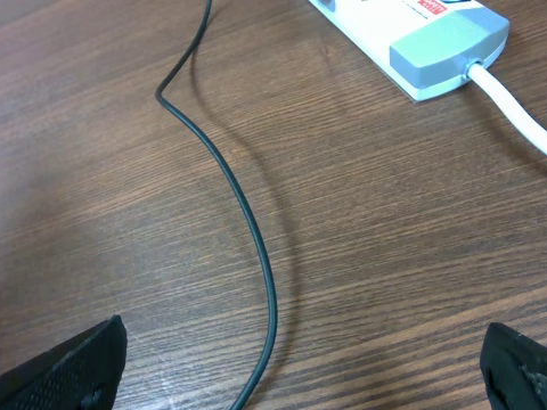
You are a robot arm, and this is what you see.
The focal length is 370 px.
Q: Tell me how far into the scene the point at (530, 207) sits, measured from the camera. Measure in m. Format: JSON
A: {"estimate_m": 0.154}
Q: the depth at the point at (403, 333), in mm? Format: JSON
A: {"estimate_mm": 147}
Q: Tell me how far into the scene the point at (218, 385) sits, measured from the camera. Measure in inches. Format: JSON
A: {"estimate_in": 6.4}
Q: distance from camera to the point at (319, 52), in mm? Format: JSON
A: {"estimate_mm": 261}
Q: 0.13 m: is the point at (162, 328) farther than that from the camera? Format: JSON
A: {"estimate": true}
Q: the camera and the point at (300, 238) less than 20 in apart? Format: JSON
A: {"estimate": true}
